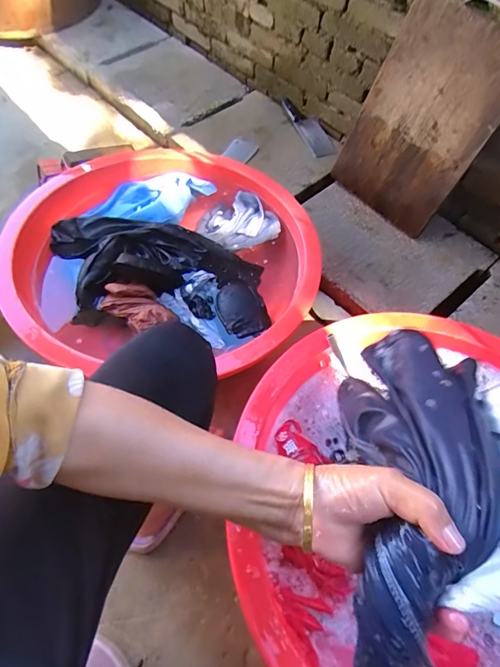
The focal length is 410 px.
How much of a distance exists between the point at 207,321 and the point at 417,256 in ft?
1.948

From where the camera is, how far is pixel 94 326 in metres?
0.905

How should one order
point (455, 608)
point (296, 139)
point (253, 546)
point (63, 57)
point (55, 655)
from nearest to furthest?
point (455, 608) < point (55, 655) < point (253, 546) < point (296, 139) < point (63, 57)

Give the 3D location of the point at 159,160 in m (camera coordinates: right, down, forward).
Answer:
(-0.247, -0.475, 1.113)

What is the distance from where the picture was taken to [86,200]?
1.051m

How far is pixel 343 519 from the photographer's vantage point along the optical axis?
280mm

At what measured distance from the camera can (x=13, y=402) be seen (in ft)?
0.806

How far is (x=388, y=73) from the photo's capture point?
1004 mm

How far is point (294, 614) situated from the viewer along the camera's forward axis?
1.933 ft

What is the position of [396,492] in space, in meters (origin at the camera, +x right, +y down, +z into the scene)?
(0.095, 0.103, 0.263)

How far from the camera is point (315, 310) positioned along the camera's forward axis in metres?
1.018

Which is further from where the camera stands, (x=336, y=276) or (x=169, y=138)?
(x=169, y=138)

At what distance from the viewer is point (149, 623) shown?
66.7 centimetres

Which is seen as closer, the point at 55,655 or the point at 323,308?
the point at 55,655

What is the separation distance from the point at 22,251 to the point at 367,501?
3.115 feet

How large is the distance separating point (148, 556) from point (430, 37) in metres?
1.239

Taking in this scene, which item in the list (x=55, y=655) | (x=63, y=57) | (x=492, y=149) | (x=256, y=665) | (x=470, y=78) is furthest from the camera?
(x=63, y=57)

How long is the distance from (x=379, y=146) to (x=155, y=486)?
1075 mm

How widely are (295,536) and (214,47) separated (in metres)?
1.759

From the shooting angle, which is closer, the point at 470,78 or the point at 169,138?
the point at 470,78

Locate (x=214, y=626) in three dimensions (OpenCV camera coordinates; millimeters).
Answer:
(-58, 482, 667)

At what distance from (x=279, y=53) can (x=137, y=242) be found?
0.903 metres

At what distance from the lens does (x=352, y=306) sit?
1.033 meters
